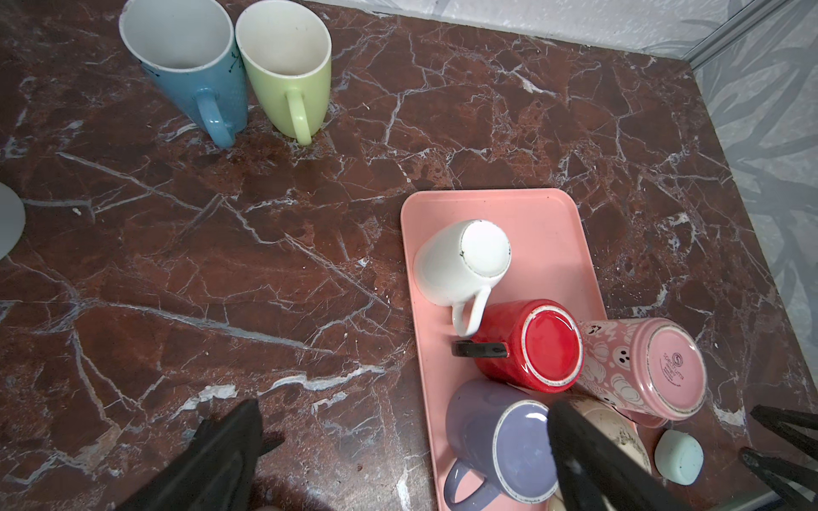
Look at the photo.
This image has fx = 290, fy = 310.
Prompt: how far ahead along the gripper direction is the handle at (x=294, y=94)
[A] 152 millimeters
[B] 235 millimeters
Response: [B] 235 millimeters

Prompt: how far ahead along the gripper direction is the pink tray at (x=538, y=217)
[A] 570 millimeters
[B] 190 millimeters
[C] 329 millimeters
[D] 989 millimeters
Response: [C] 329 millimeters

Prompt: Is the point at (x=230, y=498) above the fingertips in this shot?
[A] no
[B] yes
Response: [A] no

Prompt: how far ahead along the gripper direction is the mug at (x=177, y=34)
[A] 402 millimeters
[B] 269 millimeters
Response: [B] 269 millimeters

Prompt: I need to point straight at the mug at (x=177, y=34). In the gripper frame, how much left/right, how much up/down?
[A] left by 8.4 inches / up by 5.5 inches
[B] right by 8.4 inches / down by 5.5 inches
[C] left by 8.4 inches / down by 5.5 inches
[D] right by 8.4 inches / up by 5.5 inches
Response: [A] left by 8.4 inches / up by 5.5 inches

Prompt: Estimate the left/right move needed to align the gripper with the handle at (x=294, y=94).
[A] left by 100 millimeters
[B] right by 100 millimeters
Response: [A] left by 100 millimeters

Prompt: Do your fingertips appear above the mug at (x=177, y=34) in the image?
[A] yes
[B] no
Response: [B] no

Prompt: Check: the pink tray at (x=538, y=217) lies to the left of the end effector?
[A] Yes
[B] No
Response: [B] No

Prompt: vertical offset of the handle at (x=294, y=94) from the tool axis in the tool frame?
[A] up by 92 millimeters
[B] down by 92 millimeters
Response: [A] up by 92 millimeters

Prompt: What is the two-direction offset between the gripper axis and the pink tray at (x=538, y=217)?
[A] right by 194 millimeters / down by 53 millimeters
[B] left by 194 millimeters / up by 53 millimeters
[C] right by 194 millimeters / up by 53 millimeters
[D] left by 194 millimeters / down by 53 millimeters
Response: [A] right by 194 millimeters / down by 53 millimeters

